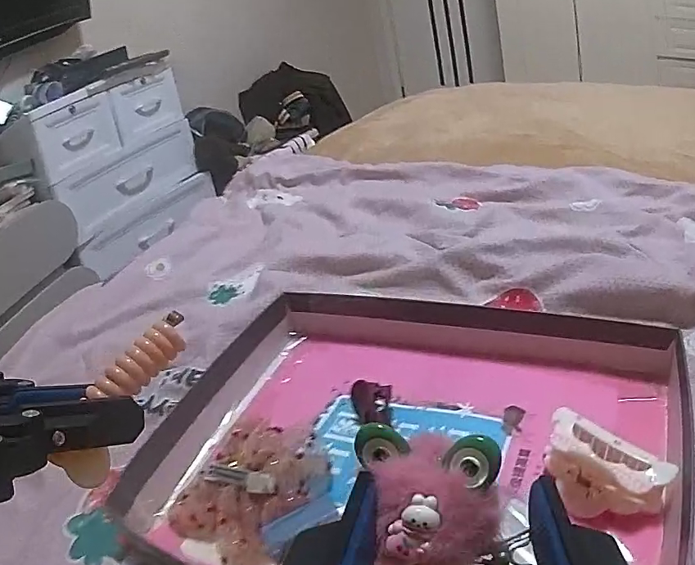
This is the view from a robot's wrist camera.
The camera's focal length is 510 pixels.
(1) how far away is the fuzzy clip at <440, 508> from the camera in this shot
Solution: Seen from the camera, the fuzzy clip at <440, 508> lies at a depth of 10.3 centimeters.
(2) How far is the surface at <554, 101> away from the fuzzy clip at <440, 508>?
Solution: The direct distance between the surface at <554, 101> and the fuzzy clip at <440, 508> works out to 128.7 centimeters.
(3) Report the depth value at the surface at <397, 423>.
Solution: The z-distance from the camera to the surface at <397, 423> is 30.5 centimeters.
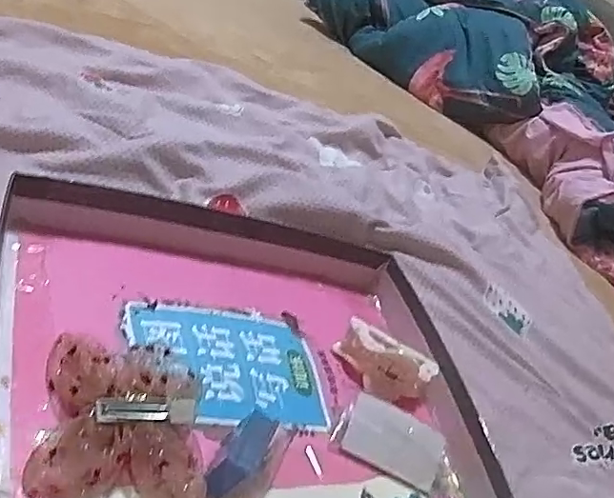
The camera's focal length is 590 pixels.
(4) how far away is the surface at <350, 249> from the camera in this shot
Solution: Seen from the camera, the surface at <350, 249> lies at a depth of 47.1 centimeters.
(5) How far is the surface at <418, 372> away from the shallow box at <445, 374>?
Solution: The direct distance between the surface at <418, 372> and the shallow box at <445, 374> works out to 3.5 centimeters.
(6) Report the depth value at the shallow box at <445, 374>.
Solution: The z-distance from the camera to the shallow box at <445, 374> is 41.5 centimeters.
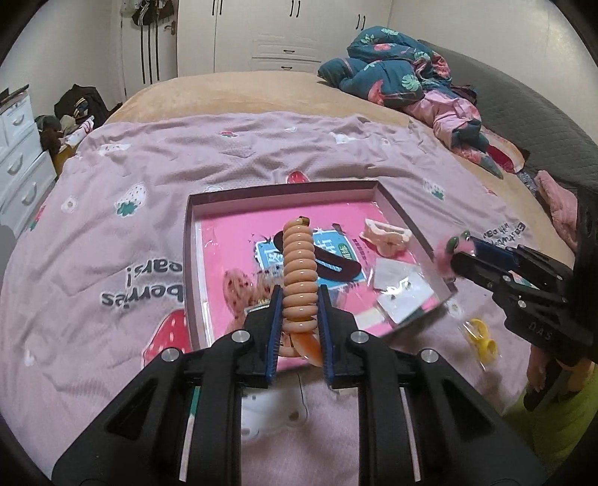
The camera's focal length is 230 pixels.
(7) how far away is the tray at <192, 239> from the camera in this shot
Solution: Seen from the camera, the tray at <192, 239> lies at a depth of 26.2 centimeters.
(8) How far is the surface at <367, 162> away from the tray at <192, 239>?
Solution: The direct distance between the surface at <367, 162> and the tray at <192, 239> works out to 36.3 centimeters.
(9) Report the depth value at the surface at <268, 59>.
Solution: The z-distance from the camera to the surface at <268, 59> is 192.0 centimeters.
